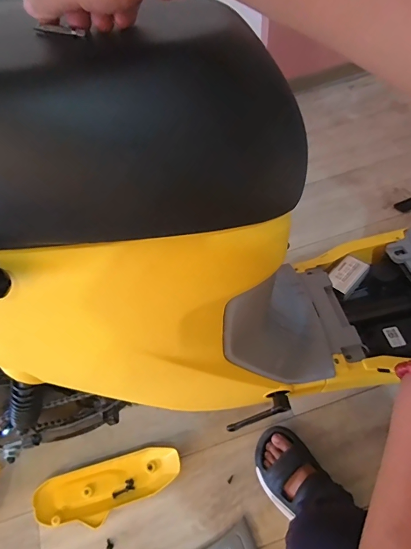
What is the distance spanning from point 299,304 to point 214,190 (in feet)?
1.27

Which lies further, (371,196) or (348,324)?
(371,196)

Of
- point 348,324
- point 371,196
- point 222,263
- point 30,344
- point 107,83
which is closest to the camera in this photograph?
point 107,83

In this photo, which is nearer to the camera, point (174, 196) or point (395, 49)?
point (395, 49)

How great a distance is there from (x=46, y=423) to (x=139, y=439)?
23.6 cm

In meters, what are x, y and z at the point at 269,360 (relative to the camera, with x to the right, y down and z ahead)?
(0.092, 0.122, 0.520)

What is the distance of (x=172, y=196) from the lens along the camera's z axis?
0.999ft

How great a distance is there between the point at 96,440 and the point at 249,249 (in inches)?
27.11

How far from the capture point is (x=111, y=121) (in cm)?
27.4

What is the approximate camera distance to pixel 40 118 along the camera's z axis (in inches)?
10.09

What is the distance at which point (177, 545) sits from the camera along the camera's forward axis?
717mm

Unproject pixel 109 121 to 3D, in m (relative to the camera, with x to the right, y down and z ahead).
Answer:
(-0.072, -0.114, 0.274)

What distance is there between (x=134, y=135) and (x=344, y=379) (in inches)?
19.05

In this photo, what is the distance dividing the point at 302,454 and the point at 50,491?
0.52 metres

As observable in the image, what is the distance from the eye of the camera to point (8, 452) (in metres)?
0.62

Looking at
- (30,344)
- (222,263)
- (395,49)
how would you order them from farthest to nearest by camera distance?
(30,344) > (222,263) > (395,49)

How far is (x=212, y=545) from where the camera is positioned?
0.71 m

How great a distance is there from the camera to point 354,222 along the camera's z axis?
1.06 meters

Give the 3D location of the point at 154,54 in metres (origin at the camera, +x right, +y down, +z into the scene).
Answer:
(-0.036, -0.156, 0.258)

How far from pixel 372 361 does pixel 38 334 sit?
487 millimetres

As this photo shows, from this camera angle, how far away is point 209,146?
0.966ft

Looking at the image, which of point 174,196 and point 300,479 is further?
point 300,479

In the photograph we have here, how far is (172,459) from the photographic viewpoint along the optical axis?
745mm
